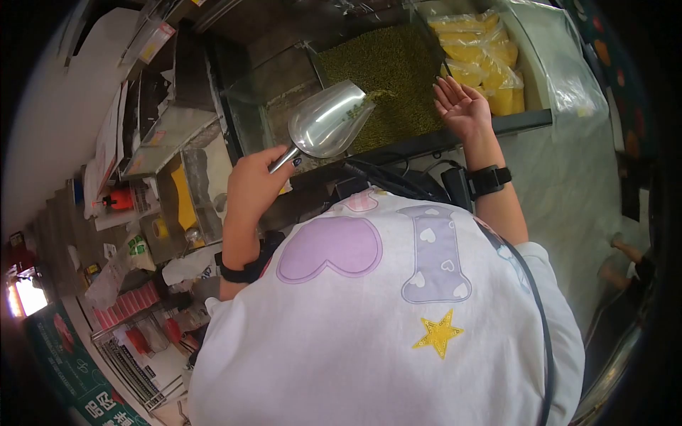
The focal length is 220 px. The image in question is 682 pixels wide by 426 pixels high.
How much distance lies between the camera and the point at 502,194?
23.1cm

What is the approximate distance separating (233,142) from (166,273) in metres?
1.391

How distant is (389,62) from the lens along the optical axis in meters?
0.440

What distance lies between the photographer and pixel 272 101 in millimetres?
684

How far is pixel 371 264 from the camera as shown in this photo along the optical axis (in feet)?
0.487

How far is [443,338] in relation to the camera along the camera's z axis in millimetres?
116

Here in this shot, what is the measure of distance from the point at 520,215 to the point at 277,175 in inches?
13.52

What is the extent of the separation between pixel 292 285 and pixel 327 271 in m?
0.027

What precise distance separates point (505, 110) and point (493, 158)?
1.138 feet

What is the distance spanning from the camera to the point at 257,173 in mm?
252

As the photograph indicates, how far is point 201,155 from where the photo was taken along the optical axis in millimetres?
757

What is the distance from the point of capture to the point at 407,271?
14.1 centimetres

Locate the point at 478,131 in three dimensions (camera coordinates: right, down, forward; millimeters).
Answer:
(211, -119, 247)

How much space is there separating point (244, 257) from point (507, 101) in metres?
0.679

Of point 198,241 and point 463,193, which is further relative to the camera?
point 198,241

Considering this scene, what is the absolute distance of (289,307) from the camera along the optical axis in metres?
0.140

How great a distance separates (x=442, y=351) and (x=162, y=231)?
1.119 m

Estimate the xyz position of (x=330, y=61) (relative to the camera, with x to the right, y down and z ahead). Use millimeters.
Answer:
(-4, -404, 473)

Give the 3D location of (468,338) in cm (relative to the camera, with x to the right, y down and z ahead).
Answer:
(9.3, 8.4, 11.0)
